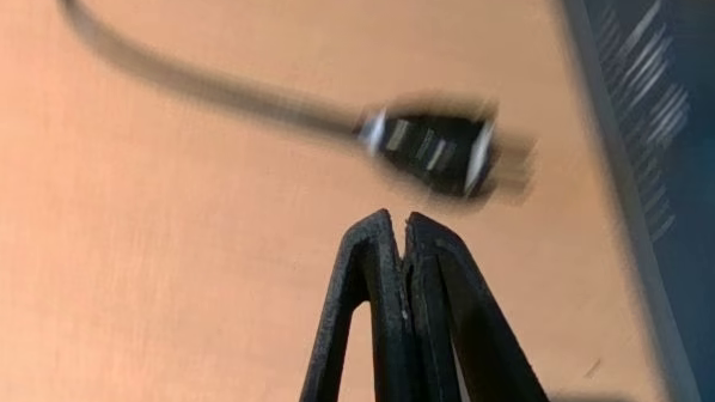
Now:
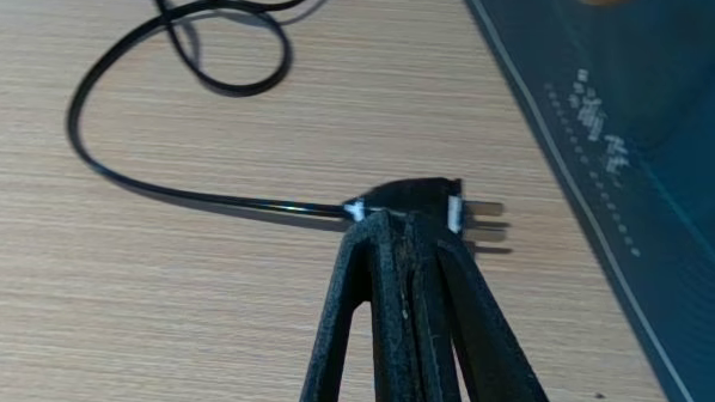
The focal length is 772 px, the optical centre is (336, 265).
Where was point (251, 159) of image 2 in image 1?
[264, 38]
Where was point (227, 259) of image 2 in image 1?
[227, 154]
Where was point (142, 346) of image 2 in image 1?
[125, 244]
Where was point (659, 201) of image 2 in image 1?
[710, 176]
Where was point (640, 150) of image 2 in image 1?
[701, 113]
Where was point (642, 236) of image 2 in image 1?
[680, 206]
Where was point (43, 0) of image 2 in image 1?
out of view
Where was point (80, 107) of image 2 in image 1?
out of view
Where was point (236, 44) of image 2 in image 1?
out of view
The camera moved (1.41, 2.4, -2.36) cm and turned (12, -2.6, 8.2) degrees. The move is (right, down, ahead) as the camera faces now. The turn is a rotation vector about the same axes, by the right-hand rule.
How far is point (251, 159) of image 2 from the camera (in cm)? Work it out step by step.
Match in image 1: (264, 38)
Lens distortion: small
Corrected for the turn = (264, 38) rotated by (-12, 2.6, -8.2) degrees = (282, 215)
Disparity in y = 215 - 159 = 56 px
Pixels from centre = 215 - 265 = -50 px
Depth = (focal length * move down - pixels from centre * move ahead) / disparity = (772 * 2.4 - (-50) * (-2.36)) / 56 = (1852.8 - 118) / 56 = 1734.8 / 56 = 31.0 cm
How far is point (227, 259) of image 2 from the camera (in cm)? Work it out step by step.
Match in image 1: (227, 154)
Lens distortion: small
Corrected for the turn = (227, 154) rotated by (-12, 2.6, -8.2) degrees = (260, 330)
Disparity in y = 330 - 259 = 71 px
Pixels from centre = 330 - 265 = 65 px
Depth = (focal length * move down - pixels from centre * move ahead) / disparity = (772 * 2.4 - 65 * (-2.36)) / 71 = (1852.8 - (-153.4)) / 71 = 2006.2 / 71 = 28.3 cm
